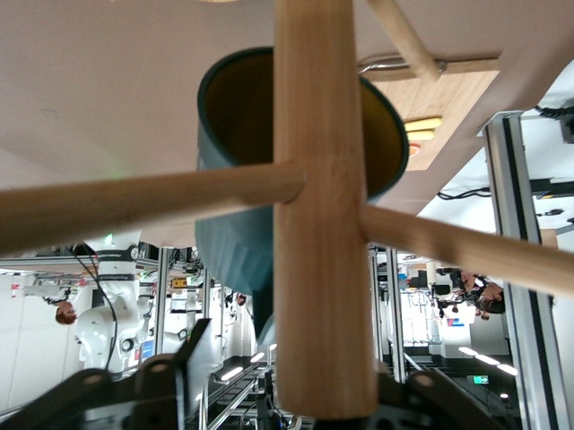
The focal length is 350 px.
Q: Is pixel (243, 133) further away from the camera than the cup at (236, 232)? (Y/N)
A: Y
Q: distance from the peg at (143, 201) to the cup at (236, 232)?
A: 6.2 centimeters
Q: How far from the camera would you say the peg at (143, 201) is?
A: 5.7 centimeters
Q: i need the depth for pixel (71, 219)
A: 5.1 centimeters
